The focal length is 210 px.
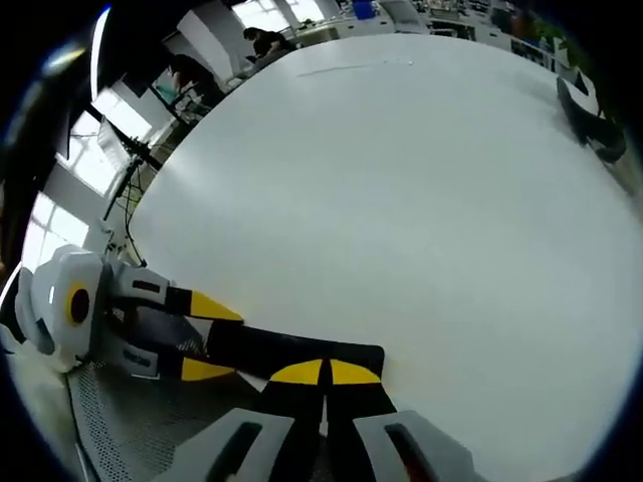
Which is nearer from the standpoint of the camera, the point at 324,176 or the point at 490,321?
the point at 490,321

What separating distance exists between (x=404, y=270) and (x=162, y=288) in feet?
0.633

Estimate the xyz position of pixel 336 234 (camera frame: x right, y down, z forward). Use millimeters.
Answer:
(11, -20, 175)

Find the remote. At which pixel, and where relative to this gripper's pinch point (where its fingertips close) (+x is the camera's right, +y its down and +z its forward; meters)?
(271, 348), offset (-0.051, 0.015, 0.022)

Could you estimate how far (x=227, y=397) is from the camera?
0.146m

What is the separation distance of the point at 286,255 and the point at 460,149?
0.675ft

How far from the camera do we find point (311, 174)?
8.46 inches

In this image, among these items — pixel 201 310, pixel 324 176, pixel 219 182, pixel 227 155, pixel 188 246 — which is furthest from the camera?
pixel 227 155

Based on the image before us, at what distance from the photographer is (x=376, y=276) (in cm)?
15.0

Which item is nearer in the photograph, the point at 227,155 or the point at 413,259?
the point at 413,259

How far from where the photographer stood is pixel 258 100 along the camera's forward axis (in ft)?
1.349

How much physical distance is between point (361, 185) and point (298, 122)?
0.608ft

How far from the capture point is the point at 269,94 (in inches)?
15.80

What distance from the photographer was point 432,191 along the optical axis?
0.157 meters

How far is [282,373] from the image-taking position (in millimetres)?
86

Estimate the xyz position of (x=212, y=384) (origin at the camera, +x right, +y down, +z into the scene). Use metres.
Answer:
(-0.103, 0.117, 0.153)

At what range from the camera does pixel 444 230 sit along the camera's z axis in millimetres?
142

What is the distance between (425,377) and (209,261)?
0.795 ft
